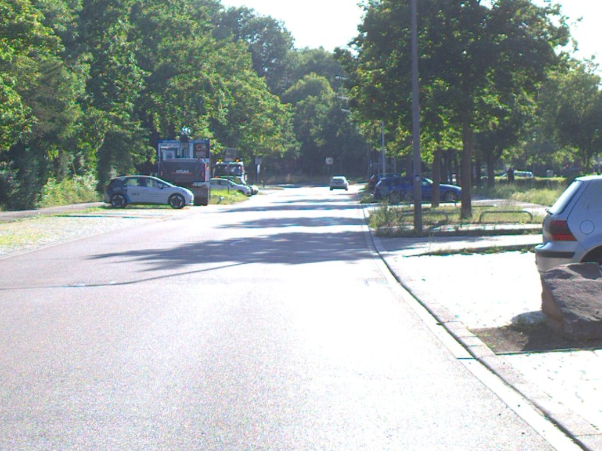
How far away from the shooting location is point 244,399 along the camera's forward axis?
13.8 m

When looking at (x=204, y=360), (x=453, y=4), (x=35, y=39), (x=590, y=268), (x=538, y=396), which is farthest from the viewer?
(x=35, y=39)

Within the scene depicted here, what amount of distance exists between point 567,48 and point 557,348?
4197 cm

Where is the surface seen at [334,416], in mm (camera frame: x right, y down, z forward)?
(219, 1232, 12936)

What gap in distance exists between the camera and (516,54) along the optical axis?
57830 mm

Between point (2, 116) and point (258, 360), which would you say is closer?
point (258, 360)

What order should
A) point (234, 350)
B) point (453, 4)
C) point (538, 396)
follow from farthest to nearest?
point (453, 4) > point (234, 350) > point (538, 396)

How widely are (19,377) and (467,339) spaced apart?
5436mm

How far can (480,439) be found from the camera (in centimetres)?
1189

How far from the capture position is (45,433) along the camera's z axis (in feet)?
38.9

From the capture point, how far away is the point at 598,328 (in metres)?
17.2

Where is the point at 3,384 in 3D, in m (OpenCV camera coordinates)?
(-2.20, 1.17, 14.69)

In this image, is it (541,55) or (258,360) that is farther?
(541,55)

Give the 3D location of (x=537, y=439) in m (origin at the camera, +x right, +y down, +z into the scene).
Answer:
(1.40, 1.26, 11.87)

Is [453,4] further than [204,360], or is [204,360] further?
[453,4]

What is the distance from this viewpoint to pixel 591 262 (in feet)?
68.8

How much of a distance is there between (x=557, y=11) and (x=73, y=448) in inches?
1979

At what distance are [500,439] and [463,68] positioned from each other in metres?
47.0

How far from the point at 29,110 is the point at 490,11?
21.1 meters

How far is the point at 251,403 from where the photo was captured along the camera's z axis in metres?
13.7

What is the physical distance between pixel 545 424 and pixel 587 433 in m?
0.68

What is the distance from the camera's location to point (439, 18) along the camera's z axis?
57.4 metres

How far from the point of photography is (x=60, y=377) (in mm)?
15219
